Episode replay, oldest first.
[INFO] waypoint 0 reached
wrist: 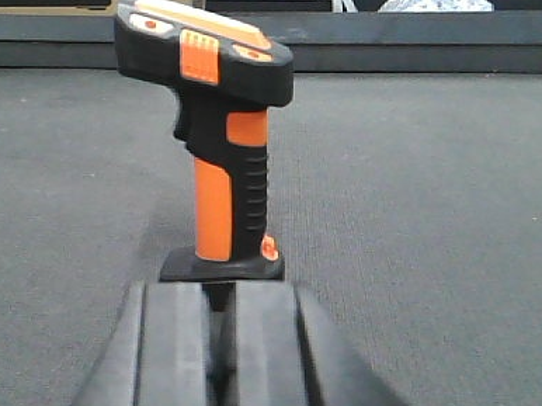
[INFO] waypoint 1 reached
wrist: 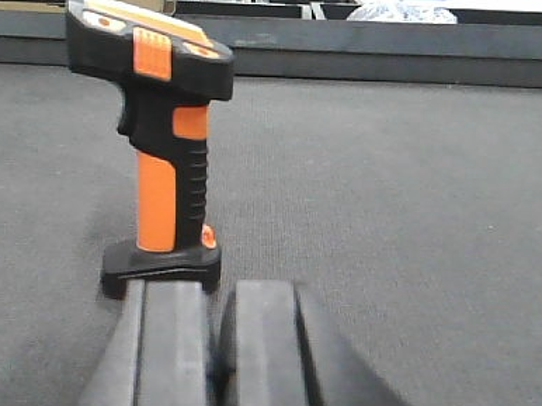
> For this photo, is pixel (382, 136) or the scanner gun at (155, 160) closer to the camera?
The scanner gun at (155, 160)
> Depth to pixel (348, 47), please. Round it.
97 centimeters
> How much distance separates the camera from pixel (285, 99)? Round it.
88 centimeters
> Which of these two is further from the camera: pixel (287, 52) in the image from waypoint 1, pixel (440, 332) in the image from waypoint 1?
Pixel (287, 52) in the image from waypoint 1
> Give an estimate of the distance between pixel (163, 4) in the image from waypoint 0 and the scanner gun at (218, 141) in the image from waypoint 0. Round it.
8 centimeters
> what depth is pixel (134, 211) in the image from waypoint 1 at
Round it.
56 centimeters
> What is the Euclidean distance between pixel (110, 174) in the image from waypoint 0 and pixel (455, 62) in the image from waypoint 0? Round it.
55 centimeters
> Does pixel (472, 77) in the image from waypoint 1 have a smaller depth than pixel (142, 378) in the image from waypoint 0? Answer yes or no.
No
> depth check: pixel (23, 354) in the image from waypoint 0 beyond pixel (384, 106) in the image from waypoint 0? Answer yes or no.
No
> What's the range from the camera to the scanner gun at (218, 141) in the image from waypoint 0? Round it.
40 centimeters
